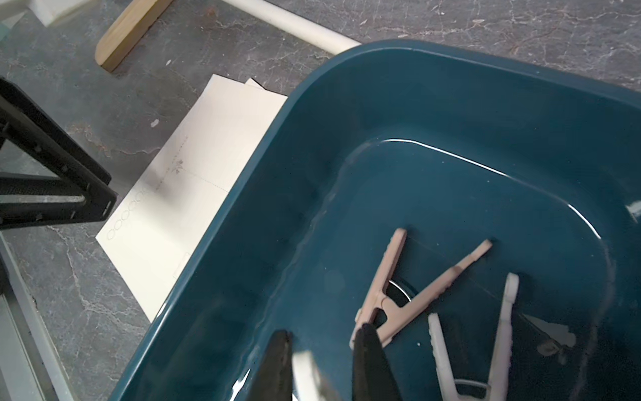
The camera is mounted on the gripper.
Operator: I need the actual distance from the spot at pixel <525, 395> to the spot at pixel <511, 174>, not the on-screen one. (in meters) Answer in a sentence.
Robot: A string stretched from the spot at pixel <525, 395> to the spot at pixel <511, 174> would measure 0.092 meters.
Operator: How much deeper does the spot at pixel <243, 80> sit in the image than the spot at pixel <271, 310>, in meters? Answer in a sentence.
Robot: The additional distance from the camera to the spot at pixel <243, 80>, beyond the spot at pixel <271, 310>, is 0.067 meters.
Operator: In this photo, does the spot at pixel <426, 395> lie less than 0.1 meters from the point the shot was taken from?
Robot: no
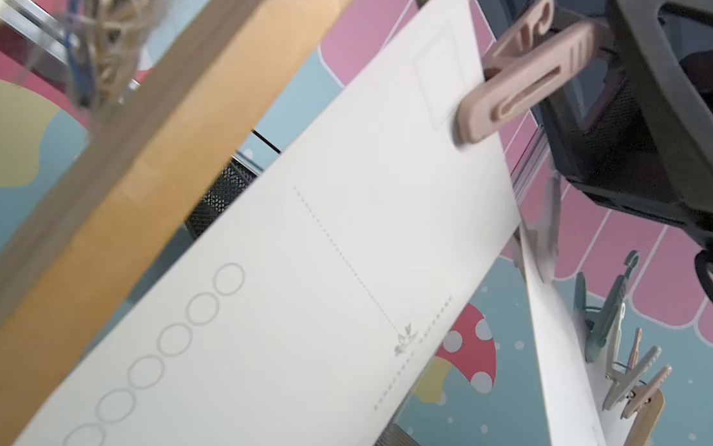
Operator: I need the actual distance from the spot at pixel <342, 310> to the spot at pixel <138, 164>, not the on-screen one. (in meters) Answer in a sentence.
Robot: A string stretched from the spot at pixel <342, 310> to the spot at pixel <138, 164> would measure 0.074 meters.
Operator: How much deeper does the spot at pixel <662, 345> sit in the image than the spot at pixel <2, 107>, in meters? Answer in a sentence.
Robot: The additional distance from the camera to the spot at pixel <662, 345>, beyond the spot at pixel <2, 107>, is 0.319 meters.
Operator: In this photo, does the spot at pixel <664, 355> lie less than 0.3 meters from the point the shot was taken from?
Robot: no
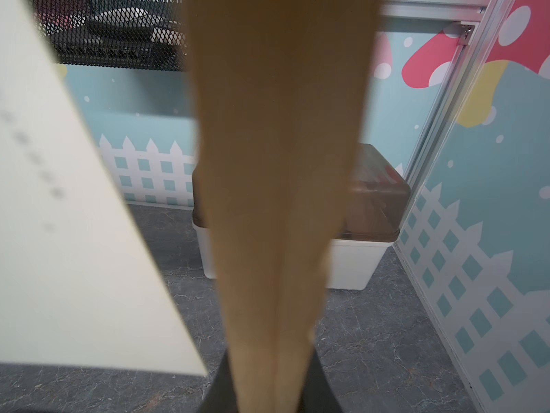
Operator: I need the actual distance from the spot at pixel <125, 378> to the spot at pixel <524, 186>, not the on-screen one. (in meters) Answer in a sentence.
Robot: A string stretched from the spot at pixel <125, 378> to the spot at pixel <524, 186> would measure 0.597 meters.
Operator: How much deeper does the spot at pixel <447, 320> sit in the image than the spot at pixel <125, 378>, in meters? Answer in a sentence.
Robot: The additional distance from the camera to the spot at pixel <447, 320>, beyond the spot at pixel <125, 378>, is 0.149 meters.
Operator: In this photo, does the spot at pixel <537, 133> lie less than 0.2 meters from the point the shot was taken from?
Robot: no
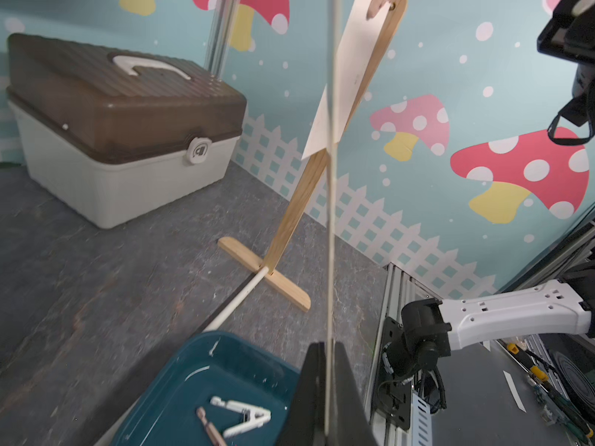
Operator: I need the actual distance from the spot at pixel <556, 196> to the spot at pixel <582, 52>, not the on-screen one. (in meters) Answer in a sentence.
Robot: A string stretched from the spot at pixel <556, 196> to the spot at pixel <582, 52> would measure 0.515 meters.
Operator: How much deeper does the spot at pixel <106, 79> sit in the image than the spot at pixel <582, 52>, in meters? Answer in a sentence.
Robot: The additional distance from the camera to the spot at pixel <106, 79>, beyond the spot at pixel <582, 52>, is 0.207 meters.
Operator: In this photo, does the spot at pixel <464, 217> lie less than 0.34 meters from the point the shot was taken from?
Robot: no
